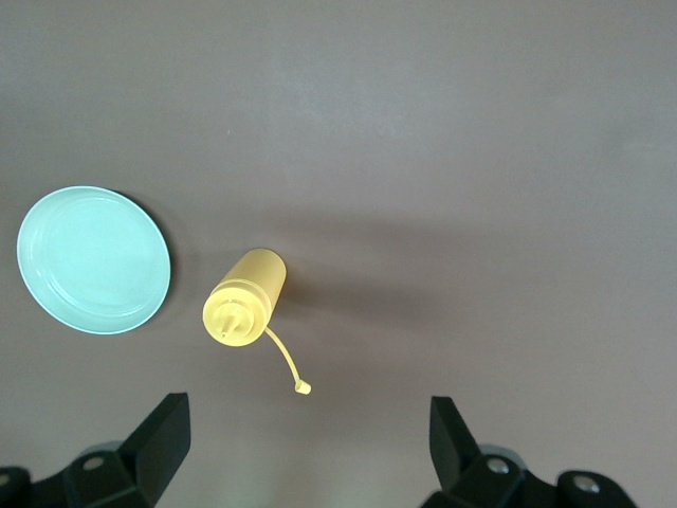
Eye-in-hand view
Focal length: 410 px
### How far does the hand have to reach forward to get level with the yellow squeeze bottle seen at <238, 309>?
1: 36 cm
2: 22 cm
2: 22 cm

### Measure the sideways offset of the yellow squeeze bottle seen at <238, 309> from the jaws.
1: right by 8 cm
2: left by 8 cm
2: left by 8 cm

